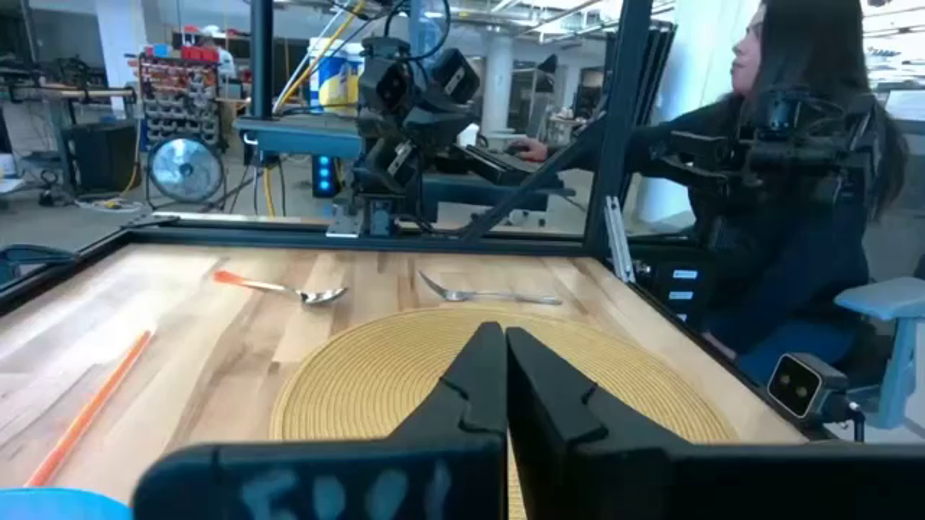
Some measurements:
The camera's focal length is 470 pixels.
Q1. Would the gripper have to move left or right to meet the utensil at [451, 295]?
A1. Left

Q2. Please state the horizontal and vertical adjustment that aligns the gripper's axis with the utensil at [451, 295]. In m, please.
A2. Left: 0.026 meters, then down: 0.124 meters

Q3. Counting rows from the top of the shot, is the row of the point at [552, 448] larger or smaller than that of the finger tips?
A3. Larger

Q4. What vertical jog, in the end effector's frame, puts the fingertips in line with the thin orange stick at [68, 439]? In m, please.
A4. Down: 0.124 meters

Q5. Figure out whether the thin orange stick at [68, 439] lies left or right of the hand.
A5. Left

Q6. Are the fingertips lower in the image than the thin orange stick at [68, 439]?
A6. No

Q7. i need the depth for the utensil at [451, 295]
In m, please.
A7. 0.446 meters

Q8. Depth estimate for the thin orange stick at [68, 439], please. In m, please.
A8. 0.257 meters

